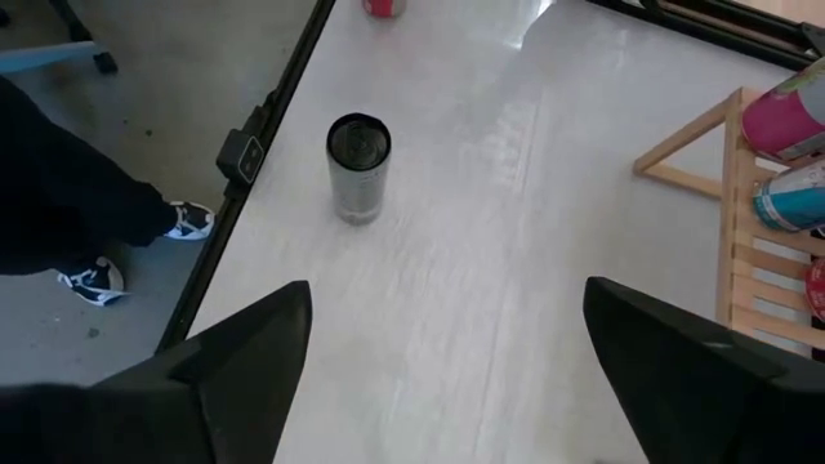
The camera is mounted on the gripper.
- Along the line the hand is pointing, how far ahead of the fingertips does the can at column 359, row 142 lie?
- I'd say 258 mm.
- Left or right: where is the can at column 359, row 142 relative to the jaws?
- Left, no doubt.
